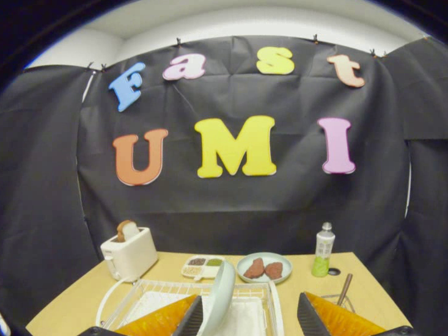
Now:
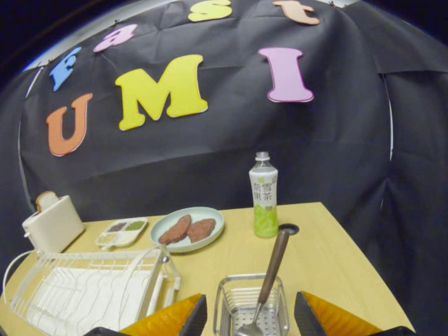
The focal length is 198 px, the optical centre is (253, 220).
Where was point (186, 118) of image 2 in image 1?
[257, 178]
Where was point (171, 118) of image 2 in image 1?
[245, 175]
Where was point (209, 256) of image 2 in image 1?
[285, 289]
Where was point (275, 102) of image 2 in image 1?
[327, 173]
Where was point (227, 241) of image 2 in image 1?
[294, 278]
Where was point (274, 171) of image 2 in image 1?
[333, 236]
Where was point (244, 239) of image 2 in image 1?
[305, 277]
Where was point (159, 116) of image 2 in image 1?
[235, 172]
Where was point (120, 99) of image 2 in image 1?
[200, 146]
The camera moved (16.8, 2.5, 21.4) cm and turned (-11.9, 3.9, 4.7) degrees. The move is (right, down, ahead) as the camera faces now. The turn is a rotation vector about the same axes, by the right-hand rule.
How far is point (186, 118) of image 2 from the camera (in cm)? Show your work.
Same point in image 1: (257, 178)
Lens distortion: too large to triangulate
Estimated depth ~ 53.9 cm
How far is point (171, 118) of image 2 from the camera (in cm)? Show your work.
Same point in image 1: (245, 175)
Lens distortion: too large to triangulate
Estimated depth ~ 53.2 cm
